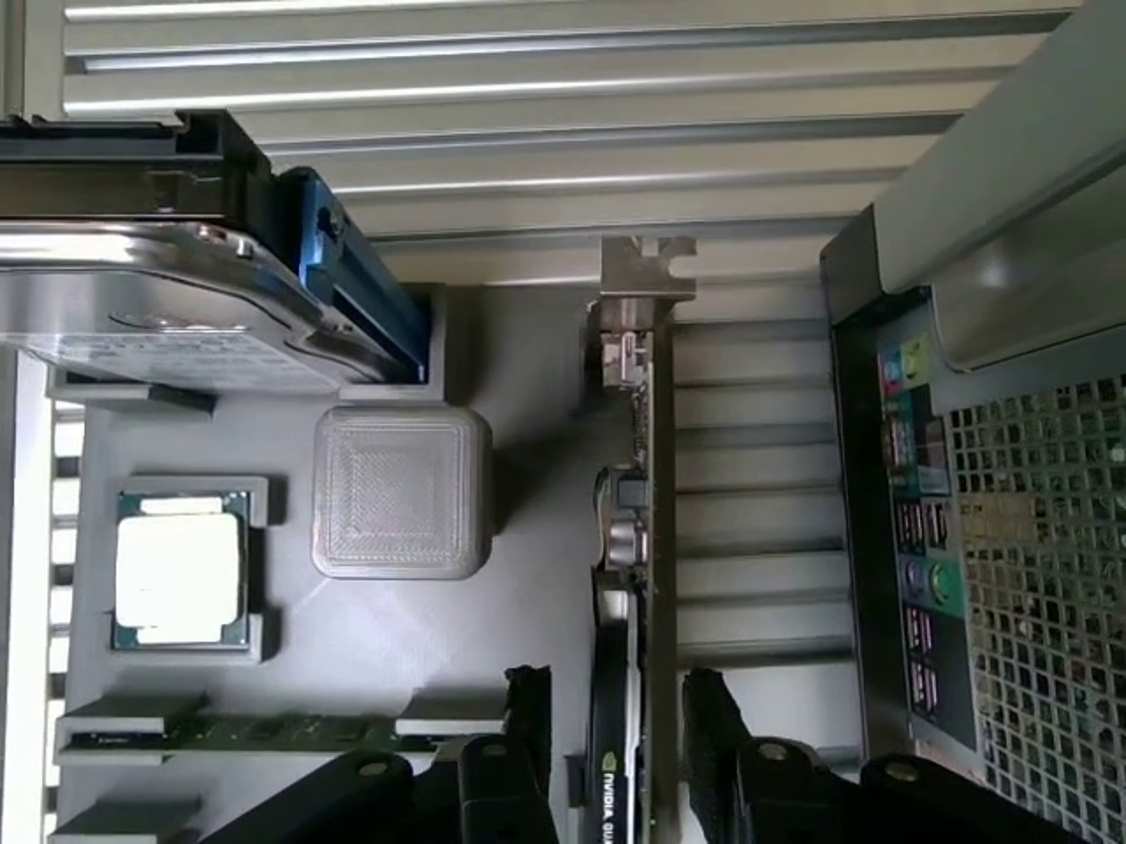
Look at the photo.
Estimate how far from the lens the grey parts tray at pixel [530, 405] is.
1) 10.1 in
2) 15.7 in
1
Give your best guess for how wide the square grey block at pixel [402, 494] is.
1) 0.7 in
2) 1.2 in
2
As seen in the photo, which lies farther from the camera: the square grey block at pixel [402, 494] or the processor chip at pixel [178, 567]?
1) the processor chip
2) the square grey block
1
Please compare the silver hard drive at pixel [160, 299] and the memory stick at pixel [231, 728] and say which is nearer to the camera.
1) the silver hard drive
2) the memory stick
1
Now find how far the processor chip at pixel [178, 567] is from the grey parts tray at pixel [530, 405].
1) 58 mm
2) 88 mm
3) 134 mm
3
